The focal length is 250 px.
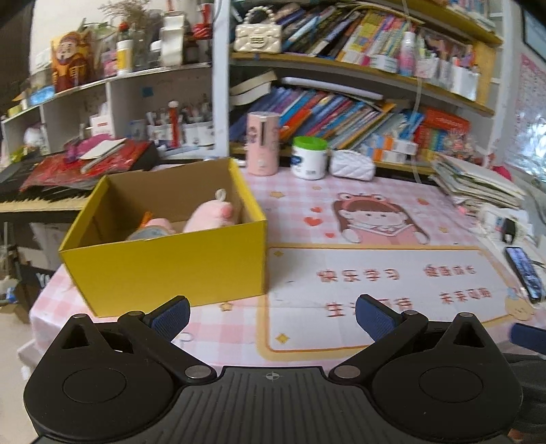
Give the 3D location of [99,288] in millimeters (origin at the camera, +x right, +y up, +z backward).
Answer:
(-209, -63, -250)

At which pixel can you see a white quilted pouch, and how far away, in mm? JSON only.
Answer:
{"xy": [353, 166], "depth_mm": 660}

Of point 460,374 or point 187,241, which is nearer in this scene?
point 460,374

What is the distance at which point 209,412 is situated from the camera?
0.045 metres

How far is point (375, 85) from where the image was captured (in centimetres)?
69.1

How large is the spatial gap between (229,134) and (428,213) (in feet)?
2.072

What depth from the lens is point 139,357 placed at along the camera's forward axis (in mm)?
60

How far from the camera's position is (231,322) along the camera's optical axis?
0.301 m

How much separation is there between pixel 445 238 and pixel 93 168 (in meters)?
0.904

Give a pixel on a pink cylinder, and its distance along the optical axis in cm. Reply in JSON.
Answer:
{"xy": [263, 143], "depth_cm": 61.7}

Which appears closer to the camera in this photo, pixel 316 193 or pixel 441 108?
pixel 316 193

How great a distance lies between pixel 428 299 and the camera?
0.340 metres

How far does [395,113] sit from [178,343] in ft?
2.836

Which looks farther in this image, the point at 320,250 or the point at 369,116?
the point at 369,116

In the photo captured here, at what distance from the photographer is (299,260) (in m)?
0.404

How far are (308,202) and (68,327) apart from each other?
0.529m

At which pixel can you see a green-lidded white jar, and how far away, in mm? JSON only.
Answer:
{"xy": [309, 157], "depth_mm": 625}

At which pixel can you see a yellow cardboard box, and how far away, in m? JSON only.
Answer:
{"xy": [164, 270], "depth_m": 0.264}

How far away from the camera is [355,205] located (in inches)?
22.37

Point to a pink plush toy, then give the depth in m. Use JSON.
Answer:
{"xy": [208, 220], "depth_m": 0.358}

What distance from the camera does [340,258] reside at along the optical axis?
0.414 m

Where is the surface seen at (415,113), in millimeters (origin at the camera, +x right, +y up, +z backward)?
(486, 421, -706)

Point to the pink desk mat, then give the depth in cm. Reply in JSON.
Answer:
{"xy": [375, 283], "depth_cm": 36.6}
